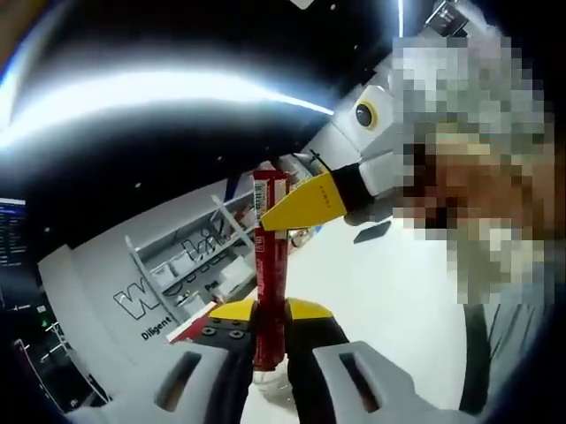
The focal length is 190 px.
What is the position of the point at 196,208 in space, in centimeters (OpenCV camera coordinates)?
(-146.6, -9.8, 321.9)

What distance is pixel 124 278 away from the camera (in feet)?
6.017

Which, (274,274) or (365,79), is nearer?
(274,274)

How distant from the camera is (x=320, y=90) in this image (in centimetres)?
331.7

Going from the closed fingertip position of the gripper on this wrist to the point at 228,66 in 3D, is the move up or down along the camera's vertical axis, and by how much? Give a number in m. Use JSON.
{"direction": "up", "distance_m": 1.757}

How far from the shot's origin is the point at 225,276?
7.717 feet

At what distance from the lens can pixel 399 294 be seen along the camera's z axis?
0.870 feet

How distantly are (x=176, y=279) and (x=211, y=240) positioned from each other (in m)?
1.229

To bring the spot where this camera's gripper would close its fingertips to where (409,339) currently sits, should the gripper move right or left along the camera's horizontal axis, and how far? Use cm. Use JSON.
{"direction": "right", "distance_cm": 18.7}

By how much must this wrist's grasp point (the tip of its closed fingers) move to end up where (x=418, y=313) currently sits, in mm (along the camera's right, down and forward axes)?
(219, 100, 66)

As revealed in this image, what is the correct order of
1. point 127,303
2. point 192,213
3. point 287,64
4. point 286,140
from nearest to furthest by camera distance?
point 127,303 → point 287,64 → point 192,213 → point 286,140

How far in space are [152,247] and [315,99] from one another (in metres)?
4.182

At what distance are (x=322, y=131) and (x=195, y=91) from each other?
413.0 cm

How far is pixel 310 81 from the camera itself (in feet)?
9.290

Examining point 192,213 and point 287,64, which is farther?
point 192,213

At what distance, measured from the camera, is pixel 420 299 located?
210 millimetres

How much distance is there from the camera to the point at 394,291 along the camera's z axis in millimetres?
282

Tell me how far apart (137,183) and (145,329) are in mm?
2028

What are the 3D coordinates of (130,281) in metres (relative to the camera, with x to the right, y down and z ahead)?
(-2.038, 0.937, 1.882)

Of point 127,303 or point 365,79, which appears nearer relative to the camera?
point 127,303

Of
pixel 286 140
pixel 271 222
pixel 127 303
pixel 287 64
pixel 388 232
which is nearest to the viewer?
pixel 271 222

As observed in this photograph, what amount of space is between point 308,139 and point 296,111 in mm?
1566

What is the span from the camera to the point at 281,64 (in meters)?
2.043

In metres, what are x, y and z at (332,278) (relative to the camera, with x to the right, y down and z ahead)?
(0.180, 0.209, 0.562)

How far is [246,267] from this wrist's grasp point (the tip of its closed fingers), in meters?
2.578

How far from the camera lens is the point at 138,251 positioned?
173.0 cm

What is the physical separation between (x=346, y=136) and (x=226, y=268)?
14.195ft
